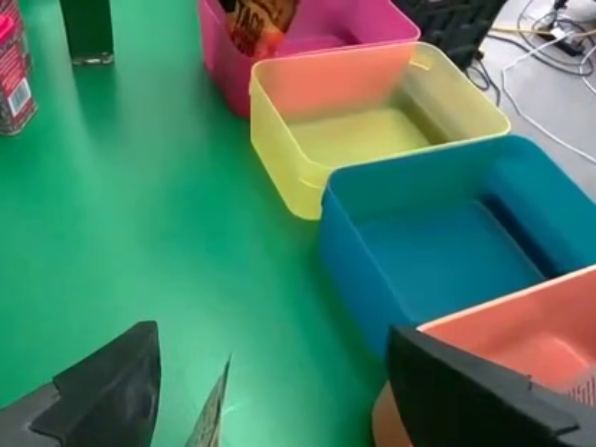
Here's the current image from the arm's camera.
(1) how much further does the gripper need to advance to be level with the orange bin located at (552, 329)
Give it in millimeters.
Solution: ~193 millimeters
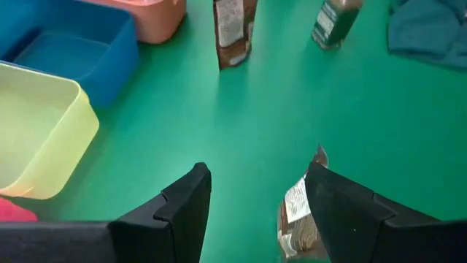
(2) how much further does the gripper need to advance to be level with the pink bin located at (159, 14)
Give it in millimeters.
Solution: ~264 millimeters
